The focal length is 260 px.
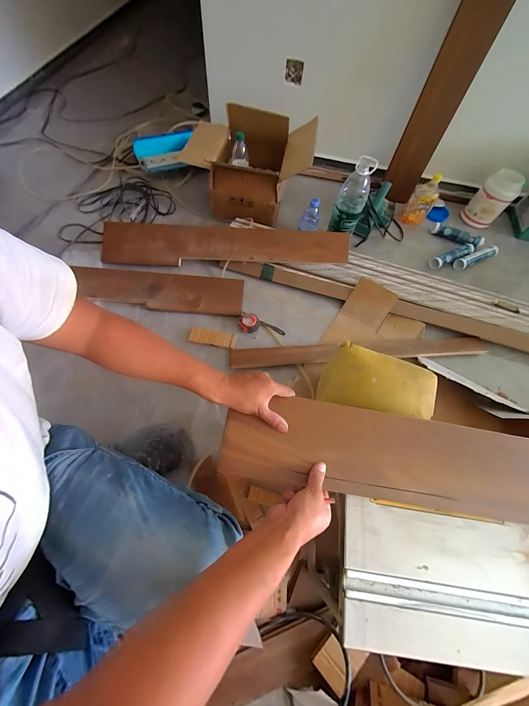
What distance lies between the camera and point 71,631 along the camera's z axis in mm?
352

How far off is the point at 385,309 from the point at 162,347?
0.777m

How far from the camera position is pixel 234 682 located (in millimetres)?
512

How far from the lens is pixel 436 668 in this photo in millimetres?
527

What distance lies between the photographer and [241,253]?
0.936 m

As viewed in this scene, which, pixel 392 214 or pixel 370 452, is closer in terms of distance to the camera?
pixel 370 452

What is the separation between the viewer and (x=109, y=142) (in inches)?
48.04

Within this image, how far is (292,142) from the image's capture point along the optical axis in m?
1.001

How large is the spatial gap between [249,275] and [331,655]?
1034 mm

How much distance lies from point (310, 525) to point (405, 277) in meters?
0.867

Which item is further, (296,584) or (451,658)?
(296,584)

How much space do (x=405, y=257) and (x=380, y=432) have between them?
0.839 metres

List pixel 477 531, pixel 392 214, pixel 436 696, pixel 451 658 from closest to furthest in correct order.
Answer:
pixel 451 658 < pixel 477 531 < pixel 436 696 < pixel 392 214

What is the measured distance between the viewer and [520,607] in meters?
0.405

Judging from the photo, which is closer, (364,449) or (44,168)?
(364,449)

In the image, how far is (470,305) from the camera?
88.1 cm

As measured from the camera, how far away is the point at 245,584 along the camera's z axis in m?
0.284

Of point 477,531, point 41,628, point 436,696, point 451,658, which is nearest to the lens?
point 41,628

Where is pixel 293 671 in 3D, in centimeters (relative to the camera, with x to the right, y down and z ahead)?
(5.7, 63.3, 51.6)

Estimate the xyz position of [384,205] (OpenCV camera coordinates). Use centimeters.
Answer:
(49.6, -61.0, 107.0)

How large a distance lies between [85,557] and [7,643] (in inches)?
4.20

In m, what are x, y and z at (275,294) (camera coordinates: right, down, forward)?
(0.042, -0.218, 0.969)

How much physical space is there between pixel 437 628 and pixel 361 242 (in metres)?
1.121
